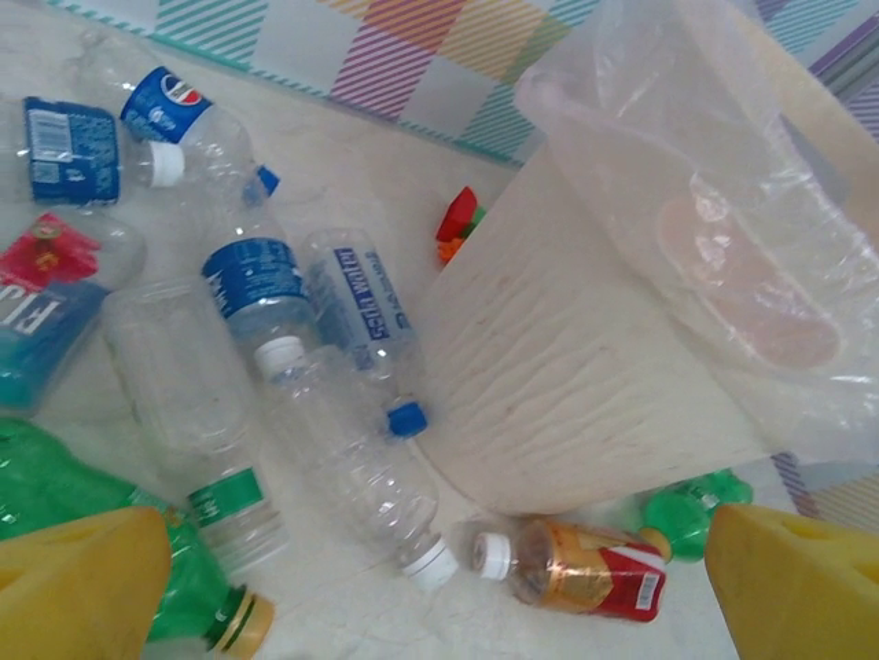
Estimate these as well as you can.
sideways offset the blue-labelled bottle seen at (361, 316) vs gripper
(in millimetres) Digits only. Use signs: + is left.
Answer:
48
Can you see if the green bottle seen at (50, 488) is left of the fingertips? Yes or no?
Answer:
yes
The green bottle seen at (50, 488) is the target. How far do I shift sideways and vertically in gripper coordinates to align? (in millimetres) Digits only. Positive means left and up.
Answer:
[169, -93]
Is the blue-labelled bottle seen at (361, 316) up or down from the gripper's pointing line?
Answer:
down
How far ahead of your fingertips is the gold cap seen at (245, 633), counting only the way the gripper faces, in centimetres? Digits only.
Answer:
10
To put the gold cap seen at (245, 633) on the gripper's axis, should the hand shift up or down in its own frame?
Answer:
down
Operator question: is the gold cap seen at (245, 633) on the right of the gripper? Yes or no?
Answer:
no
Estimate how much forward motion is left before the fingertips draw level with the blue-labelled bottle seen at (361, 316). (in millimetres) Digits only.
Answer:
273
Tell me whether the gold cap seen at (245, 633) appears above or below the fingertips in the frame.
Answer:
below
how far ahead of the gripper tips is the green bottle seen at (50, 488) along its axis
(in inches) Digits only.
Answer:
4
